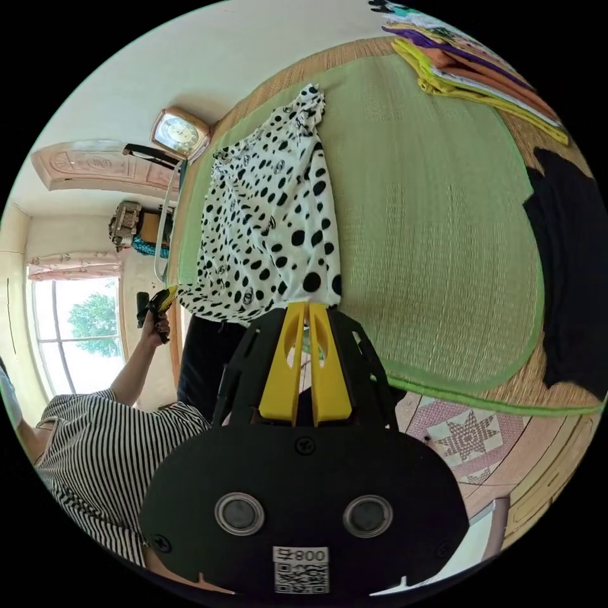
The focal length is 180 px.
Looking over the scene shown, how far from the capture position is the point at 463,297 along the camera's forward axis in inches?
4.69

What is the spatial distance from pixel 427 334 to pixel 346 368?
116 mm

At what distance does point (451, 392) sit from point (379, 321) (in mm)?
104

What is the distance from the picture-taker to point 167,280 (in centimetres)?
79.5

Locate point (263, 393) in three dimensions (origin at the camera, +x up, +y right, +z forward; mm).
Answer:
(-34, -17, 64)

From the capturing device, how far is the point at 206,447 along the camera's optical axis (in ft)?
0.13

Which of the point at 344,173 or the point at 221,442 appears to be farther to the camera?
the point at 344,173

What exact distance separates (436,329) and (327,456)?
150 millimetres

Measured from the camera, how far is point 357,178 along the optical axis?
0.17 meters

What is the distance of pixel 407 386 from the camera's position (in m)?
0.15

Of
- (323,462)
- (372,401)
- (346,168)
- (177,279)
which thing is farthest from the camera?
(177,279)

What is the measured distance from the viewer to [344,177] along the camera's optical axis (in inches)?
7.05

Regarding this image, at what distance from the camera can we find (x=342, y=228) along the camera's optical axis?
18.7 cm

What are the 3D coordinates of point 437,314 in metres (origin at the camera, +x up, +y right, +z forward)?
(-0.005, 0.120, 0.135)

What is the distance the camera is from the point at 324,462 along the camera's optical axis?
1.56 inches

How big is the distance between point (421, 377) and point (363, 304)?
0.10m

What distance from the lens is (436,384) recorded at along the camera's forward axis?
13.4 cm

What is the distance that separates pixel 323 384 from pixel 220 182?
54.9 centimetres

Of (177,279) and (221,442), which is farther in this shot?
(177,279)

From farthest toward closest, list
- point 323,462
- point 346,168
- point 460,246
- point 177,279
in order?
point 177,279, point 346,168, point 460,246, point 323,462

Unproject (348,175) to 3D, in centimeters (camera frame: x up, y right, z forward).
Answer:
(16.2, 5.0, 17.6)

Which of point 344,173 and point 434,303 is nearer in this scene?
point 434,303

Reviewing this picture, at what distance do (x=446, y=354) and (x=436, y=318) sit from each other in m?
0.04
